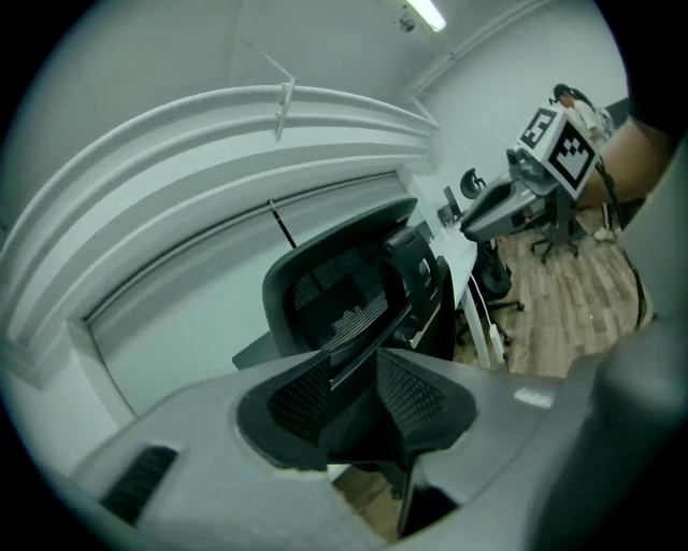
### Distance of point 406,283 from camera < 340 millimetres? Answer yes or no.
Yes.

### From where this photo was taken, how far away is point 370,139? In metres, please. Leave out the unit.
1.41

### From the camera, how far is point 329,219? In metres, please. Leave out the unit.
1.36

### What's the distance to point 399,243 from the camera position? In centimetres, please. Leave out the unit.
16

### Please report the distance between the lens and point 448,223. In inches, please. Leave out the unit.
75

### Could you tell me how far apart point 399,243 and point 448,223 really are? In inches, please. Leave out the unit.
90

